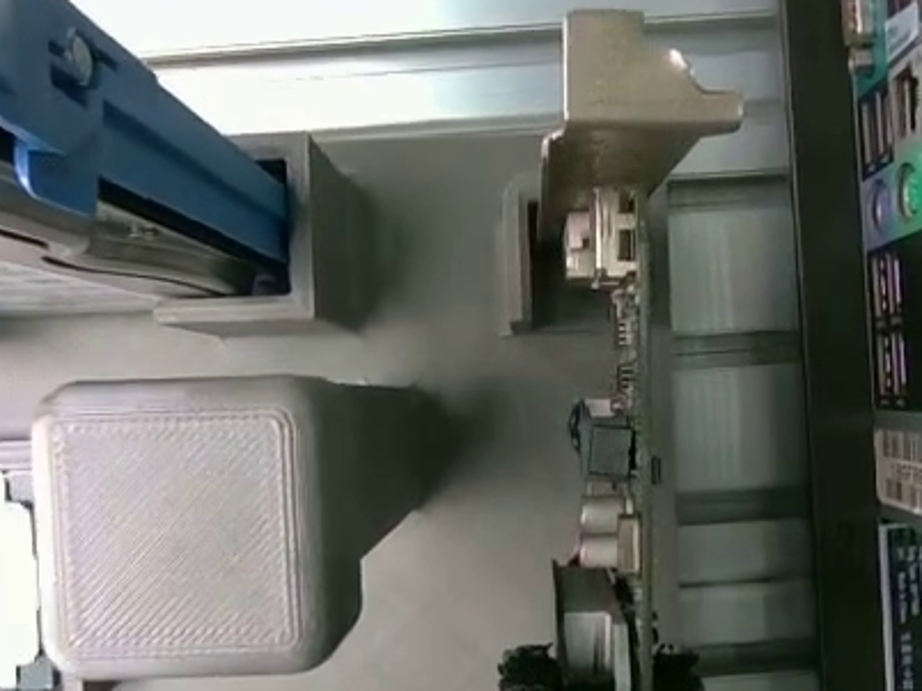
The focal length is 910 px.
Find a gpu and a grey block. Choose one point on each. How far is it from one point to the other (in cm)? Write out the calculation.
Gpu: pixel (615, 464), depth ≈ 14.7 cm
Grey block: pixel (173, 524), depth ≈ 8.3 cm
Difference across the image ≈ 4.6 cm
Depth difference = 14.7 − 8.3 = 6.4 cm
Distance = √(difference across the image² + depth difference²) = √(4.6² + 6.4²) = 7.9 cm
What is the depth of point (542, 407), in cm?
22.6
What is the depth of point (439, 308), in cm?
22.6
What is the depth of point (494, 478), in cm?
22.7
